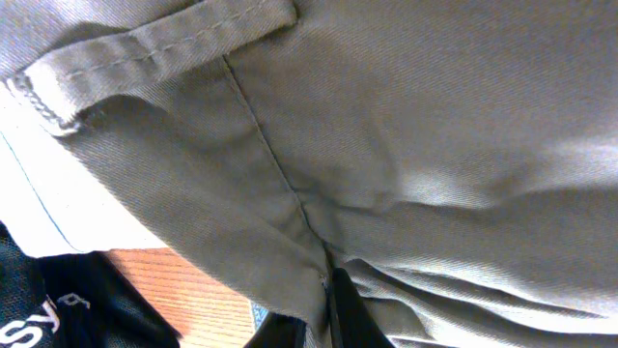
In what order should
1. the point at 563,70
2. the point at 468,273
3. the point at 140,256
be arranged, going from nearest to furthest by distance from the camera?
the point at 563,70
the point at 468,273
the point at 140,256

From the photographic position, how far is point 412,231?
9.1 centimetres

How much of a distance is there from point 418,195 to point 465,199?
1.2cm

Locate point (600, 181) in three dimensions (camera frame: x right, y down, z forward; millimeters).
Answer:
(70, 2, 75)

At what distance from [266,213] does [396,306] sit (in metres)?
0.058

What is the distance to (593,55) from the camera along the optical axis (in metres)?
0.063

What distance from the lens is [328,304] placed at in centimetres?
7.2

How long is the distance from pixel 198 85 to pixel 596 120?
0.298ft

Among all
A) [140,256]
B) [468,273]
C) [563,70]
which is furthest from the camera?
[140,256]

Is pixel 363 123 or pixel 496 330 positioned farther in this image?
pixel 496 330

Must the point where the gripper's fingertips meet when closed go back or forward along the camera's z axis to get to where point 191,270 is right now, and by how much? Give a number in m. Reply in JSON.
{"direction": "forward", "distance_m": 0.033}

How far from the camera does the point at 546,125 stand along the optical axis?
0.231 ft

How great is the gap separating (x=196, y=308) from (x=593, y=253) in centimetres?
14.4

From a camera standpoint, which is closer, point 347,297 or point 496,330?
point 347,297

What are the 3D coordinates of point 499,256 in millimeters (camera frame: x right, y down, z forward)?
(52, 23, 86)

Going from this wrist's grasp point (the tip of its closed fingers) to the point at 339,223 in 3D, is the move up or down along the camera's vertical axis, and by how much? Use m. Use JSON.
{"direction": "up", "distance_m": 0.019}

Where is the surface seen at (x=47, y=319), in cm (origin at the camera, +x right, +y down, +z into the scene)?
(-9.7, 5.3, 11.4)

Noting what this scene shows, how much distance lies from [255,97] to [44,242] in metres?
0.087

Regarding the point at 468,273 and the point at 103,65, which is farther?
the point at 468,273

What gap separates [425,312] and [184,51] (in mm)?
104

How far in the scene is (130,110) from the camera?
7.0 centimetres

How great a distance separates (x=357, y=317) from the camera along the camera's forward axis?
0.064m

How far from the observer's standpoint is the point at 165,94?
7.3cm

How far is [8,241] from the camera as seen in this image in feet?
0.361

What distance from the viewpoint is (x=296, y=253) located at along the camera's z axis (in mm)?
89

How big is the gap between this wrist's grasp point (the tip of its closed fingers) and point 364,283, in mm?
21

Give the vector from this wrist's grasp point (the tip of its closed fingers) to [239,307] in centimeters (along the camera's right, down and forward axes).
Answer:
(-2.9, 2.3, 3.7)
